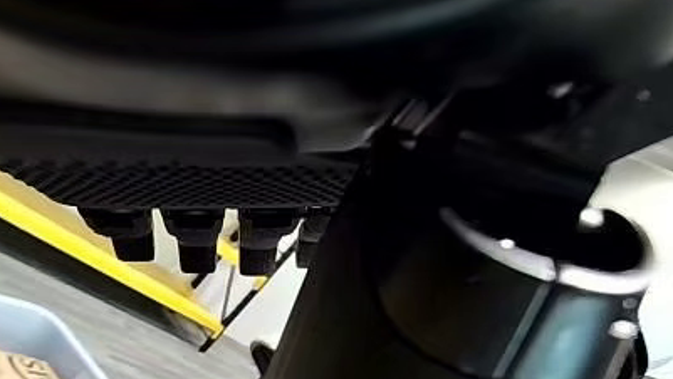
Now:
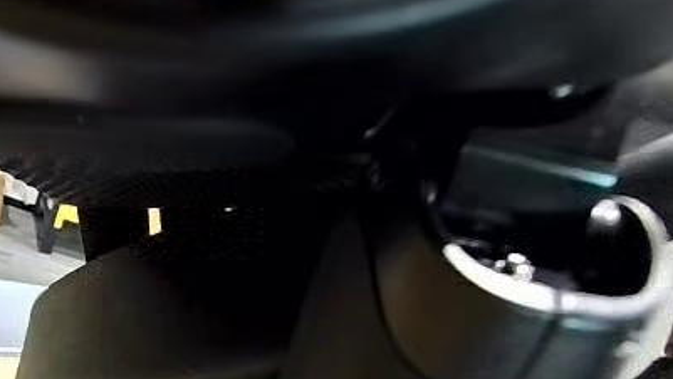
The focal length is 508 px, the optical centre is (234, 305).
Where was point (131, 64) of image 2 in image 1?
on the gripper
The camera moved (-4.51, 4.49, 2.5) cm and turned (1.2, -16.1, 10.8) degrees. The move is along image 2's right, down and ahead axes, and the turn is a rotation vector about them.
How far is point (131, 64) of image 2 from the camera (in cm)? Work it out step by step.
Match in image 1: it moves with the camera, so can't triangulate
Depth ≈ 5.2 cm
